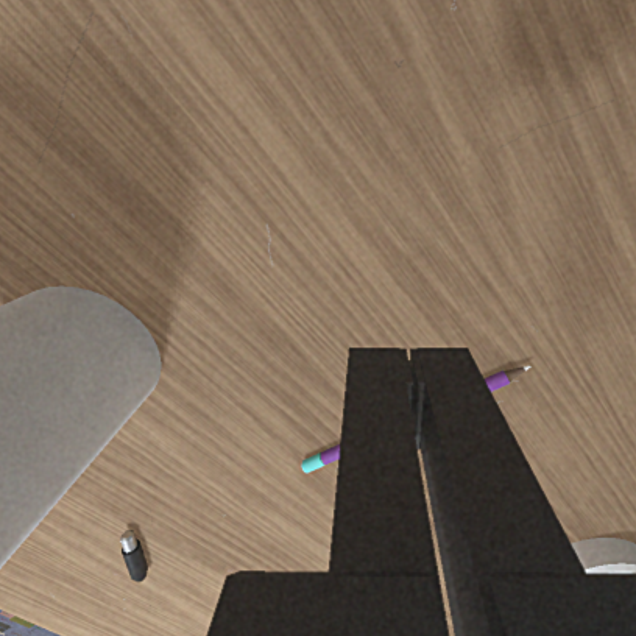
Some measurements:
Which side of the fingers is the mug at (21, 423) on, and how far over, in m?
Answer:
left 0.123 meters
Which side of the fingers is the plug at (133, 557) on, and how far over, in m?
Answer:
left 0.173 meters
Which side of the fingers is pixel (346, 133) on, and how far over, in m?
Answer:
left 0.019 meters
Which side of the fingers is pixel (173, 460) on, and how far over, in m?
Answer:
left 0.131 meters
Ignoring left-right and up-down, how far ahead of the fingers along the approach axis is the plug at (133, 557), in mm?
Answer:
~72 millimeters
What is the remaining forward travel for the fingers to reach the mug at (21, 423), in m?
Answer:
~0.012 meters
